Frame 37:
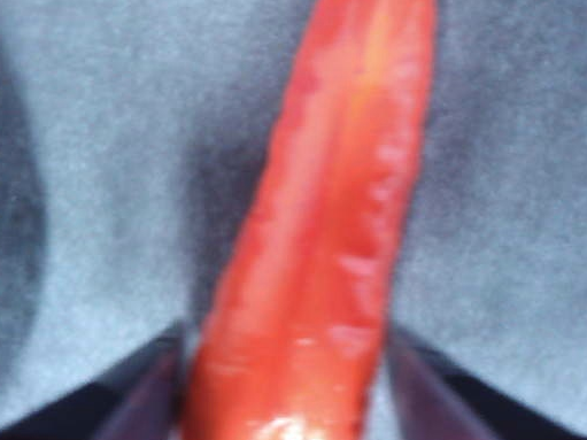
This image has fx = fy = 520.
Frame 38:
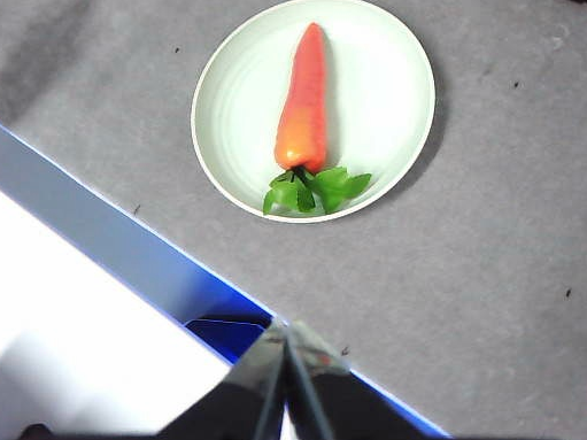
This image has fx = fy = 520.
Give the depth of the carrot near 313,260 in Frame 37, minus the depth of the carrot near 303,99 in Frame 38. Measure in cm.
-31.9 centimetres
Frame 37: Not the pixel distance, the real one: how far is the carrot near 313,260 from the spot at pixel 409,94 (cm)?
3.4 centimetres
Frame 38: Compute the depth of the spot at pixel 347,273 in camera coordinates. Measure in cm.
40.0 centimetres
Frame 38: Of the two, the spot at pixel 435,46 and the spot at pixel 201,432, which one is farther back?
the spot at pixel 435,46
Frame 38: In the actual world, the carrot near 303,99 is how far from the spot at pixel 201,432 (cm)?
35.9 centimetres
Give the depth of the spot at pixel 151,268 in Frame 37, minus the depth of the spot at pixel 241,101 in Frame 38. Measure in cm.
-32.1 centimetres
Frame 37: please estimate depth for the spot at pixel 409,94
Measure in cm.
9.4 centimetres
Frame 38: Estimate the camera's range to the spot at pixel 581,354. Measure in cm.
35.0 centimetres
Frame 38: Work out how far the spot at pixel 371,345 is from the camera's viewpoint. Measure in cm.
38.1 centimetres
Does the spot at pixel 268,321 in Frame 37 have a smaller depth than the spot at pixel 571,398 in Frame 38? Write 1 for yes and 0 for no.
1
